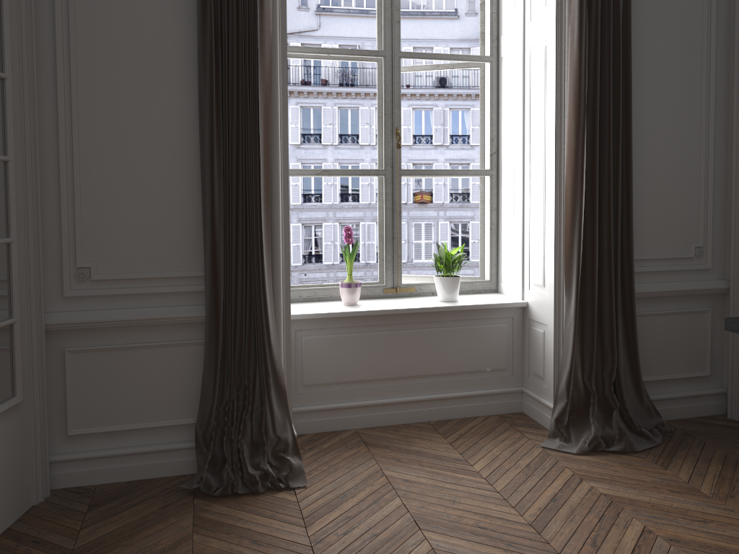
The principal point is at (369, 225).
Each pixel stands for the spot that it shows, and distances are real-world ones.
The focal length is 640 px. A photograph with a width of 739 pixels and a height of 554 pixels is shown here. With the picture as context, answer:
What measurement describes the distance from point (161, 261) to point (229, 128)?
28.0 inches

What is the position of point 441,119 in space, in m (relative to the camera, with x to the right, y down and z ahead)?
(0.79, -1.16, 6.99)

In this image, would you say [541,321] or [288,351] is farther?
[541,321]

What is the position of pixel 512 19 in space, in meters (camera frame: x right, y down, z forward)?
(0.89, -1.28, 3.96)

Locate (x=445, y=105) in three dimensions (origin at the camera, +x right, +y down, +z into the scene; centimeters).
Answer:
(83, -131, 698)

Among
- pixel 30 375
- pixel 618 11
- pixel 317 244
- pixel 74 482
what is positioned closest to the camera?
pixel 30 375

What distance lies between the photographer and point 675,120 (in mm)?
3729

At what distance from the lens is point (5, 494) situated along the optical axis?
2582mm

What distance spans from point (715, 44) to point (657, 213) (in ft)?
3.47

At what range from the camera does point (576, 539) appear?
2478mm

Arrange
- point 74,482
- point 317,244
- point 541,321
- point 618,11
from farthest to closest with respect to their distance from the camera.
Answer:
point 317,244 > point 541,321 > point 618,11 > point 74,482

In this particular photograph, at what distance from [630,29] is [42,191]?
10.2 feet

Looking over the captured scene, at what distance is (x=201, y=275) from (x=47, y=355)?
2.54 ft

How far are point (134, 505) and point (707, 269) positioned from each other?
11.1ft

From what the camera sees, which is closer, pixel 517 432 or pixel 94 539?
pixel 94 539

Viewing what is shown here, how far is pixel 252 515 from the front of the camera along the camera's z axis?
2.69 metres

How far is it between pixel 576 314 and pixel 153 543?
2298 millimetres

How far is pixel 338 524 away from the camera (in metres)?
2.61

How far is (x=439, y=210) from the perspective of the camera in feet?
23.1

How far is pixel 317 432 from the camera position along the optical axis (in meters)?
3.61

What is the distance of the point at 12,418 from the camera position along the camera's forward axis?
263cm

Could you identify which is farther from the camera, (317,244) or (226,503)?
(317,244)

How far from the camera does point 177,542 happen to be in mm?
2479
